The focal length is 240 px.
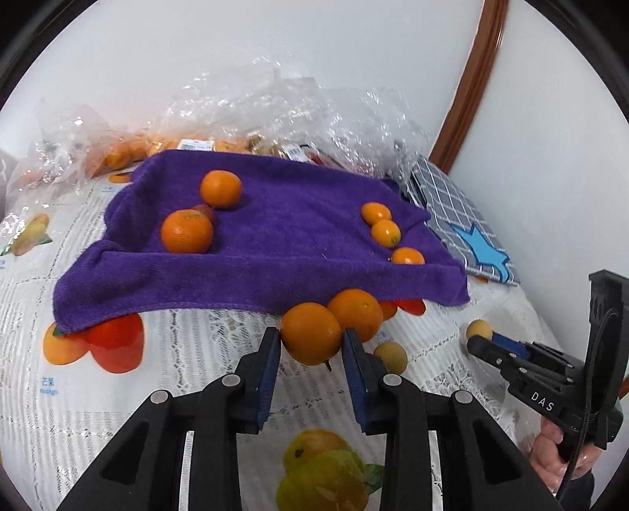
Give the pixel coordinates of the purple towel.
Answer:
(275, 252)

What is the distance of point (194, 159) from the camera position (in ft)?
0.831

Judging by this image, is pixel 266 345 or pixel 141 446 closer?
pixel 141 446

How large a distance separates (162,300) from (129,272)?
30mm

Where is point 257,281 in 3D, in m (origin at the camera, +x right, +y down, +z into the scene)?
(-0.034, 0.006, 0.151)

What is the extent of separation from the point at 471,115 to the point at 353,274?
70.2 cm

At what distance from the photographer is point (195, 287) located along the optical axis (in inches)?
5.57

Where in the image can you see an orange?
(311, 332)

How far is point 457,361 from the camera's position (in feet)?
0.596

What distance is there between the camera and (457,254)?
0.963 ft

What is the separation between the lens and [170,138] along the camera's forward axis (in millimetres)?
281

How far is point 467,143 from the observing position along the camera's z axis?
1.726 ft

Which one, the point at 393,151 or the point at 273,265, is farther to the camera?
the point at 393,151

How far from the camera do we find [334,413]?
12.7 centimetres

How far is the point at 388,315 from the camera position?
20.3 cm

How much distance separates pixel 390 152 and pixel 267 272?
351mm

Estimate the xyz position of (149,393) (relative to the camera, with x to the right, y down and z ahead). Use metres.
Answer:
(-0.089, 0.066, 0.099)

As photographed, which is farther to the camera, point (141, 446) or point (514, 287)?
point (514, 287)

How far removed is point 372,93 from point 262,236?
0.281 metres
